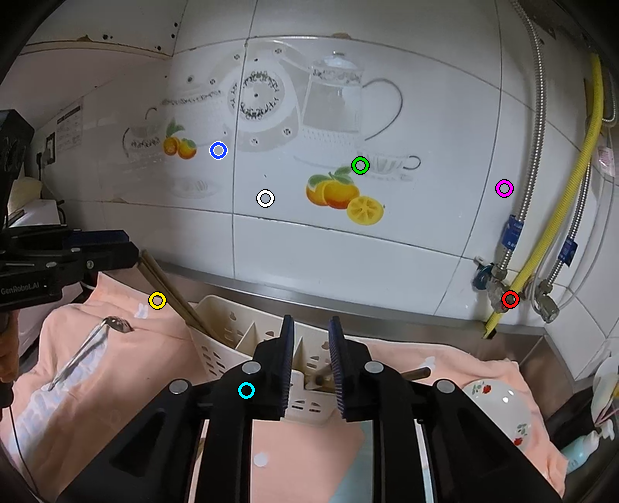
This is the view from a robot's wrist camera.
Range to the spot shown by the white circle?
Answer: ~298 mm
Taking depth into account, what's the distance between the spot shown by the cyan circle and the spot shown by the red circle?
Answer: ~326 mm
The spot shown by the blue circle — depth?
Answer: ~273 mm
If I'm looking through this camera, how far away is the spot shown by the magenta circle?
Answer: ~229 mm
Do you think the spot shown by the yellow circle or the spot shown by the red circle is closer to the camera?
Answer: the spot shown by the red circle
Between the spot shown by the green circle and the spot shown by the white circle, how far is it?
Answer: ~127 mm
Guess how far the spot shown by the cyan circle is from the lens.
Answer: ~68 mm
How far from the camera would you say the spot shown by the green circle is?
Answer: ~259 mm
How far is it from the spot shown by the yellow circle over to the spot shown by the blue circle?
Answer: ~299 mm
